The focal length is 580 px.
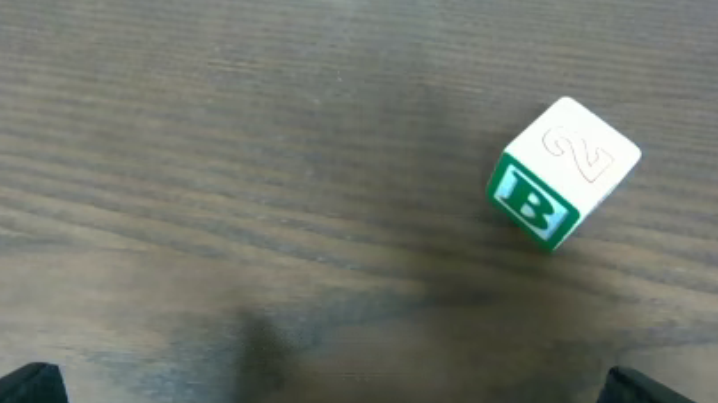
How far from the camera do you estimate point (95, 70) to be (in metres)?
0.220

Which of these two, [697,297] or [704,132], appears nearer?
[697,297]

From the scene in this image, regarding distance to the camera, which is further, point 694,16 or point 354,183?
point 694,16

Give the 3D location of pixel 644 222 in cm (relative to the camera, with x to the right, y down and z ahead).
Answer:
(9.6, 0.7, 20.1)

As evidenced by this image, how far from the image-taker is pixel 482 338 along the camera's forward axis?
182mm

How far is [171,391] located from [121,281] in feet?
0.131

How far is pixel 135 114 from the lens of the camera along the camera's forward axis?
212 mm

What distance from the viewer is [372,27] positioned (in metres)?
0.234

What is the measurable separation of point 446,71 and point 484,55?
0.057ft

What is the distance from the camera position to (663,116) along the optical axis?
0.220 metres

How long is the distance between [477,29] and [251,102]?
96 mm

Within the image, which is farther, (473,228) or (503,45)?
(503,45)

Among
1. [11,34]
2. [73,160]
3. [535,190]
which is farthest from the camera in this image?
[11,34]

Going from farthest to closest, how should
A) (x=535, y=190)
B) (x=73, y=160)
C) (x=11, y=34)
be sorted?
1. (x=11, y=34)
2. (x=73, y=160)
3. (x=535, y=190)

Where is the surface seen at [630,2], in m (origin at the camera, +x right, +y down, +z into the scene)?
(0.113, -0.083, 0.245)

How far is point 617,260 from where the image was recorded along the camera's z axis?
195 mm

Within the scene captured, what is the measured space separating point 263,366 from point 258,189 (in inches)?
2.39

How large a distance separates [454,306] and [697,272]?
3.20 inches

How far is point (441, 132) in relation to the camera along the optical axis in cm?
21.4

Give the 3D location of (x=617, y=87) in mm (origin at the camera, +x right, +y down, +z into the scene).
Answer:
(99, -44, 225)

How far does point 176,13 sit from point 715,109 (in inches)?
8.43

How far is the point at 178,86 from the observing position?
218 millimetres

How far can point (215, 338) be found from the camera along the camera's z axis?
0.178m
